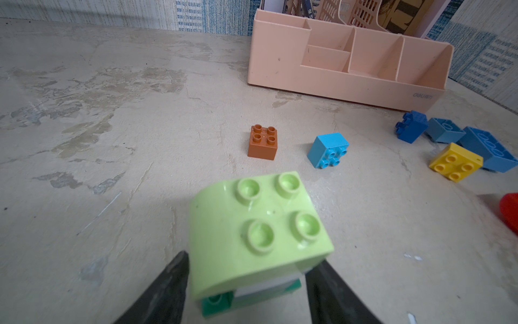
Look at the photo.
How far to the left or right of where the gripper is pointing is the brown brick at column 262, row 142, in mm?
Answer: Right: 13 mm
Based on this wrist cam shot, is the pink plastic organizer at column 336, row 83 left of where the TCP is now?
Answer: No
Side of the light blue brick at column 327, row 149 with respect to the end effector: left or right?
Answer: Right
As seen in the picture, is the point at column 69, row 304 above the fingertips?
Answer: No
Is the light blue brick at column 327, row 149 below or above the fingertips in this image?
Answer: Above
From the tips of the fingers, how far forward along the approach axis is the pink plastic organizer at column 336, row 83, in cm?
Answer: 24.2 cm
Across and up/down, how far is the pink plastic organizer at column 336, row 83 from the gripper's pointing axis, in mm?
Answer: Right: 136 mm, up: 56 mm
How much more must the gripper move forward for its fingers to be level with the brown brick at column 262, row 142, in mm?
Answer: 117 mm
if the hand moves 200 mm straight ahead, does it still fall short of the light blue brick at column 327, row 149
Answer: No
